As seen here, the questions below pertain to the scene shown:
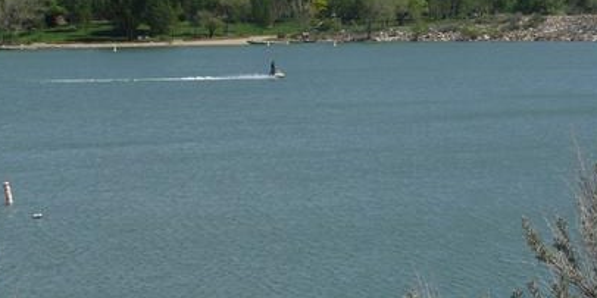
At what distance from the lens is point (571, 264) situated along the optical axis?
13.3 metres

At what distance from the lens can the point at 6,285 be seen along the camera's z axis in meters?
31.8

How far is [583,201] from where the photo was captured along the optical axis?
44.1 feet

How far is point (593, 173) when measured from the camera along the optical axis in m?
14.8

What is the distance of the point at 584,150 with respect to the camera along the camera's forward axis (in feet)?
167

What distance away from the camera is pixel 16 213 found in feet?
138

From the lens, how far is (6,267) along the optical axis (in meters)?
33.7

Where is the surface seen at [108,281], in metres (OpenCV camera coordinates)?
(-4.52, 3.15, 32.23)

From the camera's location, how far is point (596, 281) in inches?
500

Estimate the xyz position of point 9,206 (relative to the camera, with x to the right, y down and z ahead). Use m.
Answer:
(-9.24, 1.84, 43.51)

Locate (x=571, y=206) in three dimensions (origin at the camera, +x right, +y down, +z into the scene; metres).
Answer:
(7.89, 1.66, 38.60)

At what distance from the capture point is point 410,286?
1173 inches
